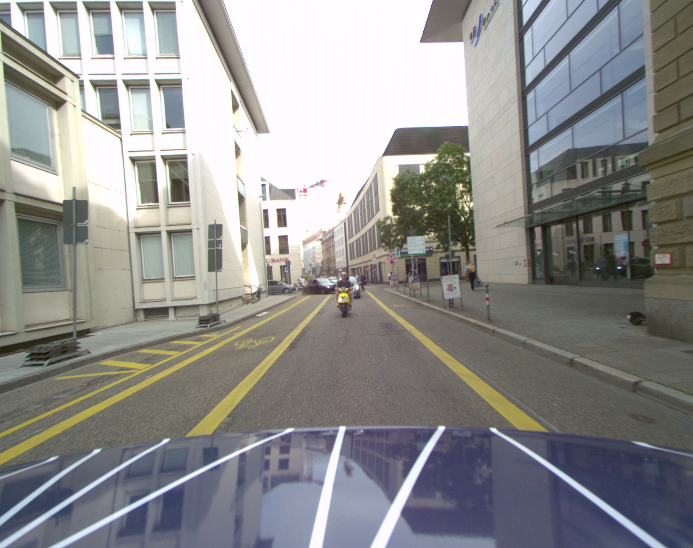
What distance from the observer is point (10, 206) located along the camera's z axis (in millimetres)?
7670

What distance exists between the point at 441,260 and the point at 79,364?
38.4m

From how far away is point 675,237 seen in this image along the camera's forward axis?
4.86 metres

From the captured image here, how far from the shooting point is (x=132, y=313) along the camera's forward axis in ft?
40.4

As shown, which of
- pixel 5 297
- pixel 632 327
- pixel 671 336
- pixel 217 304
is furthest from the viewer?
pixel 217 304

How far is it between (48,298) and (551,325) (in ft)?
46.3

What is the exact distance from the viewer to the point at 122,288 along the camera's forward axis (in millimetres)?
11838

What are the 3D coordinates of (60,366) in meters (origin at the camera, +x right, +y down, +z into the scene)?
(-6.26, 2.02, 6.31)

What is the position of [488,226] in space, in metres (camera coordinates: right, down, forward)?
(10.56, -3.51, 22.10)

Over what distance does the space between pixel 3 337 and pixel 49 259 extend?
2791mm

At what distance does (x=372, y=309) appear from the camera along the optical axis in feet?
46.2

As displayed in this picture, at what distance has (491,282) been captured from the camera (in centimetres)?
2210

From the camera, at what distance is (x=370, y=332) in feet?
27.6

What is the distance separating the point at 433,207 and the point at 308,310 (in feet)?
55.5

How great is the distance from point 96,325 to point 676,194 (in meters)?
15.1

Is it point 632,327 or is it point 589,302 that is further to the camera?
point 589,302

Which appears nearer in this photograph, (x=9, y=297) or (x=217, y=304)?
(x=9, y=297)

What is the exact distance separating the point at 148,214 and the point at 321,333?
971 centimetres

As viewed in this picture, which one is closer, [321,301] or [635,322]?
[635,322]

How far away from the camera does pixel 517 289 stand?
1613 centimetres

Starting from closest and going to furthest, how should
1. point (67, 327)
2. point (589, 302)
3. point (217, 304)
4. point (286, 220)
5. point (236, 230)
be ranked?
point (67, 327) → point (589, 302) → point (217, 304) → point (236, 230) → point (286, 220)

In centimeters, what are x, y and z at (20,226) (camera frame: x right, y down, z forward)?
(-963, -139, 857)

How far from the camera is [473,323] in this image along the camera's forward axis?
842 cm
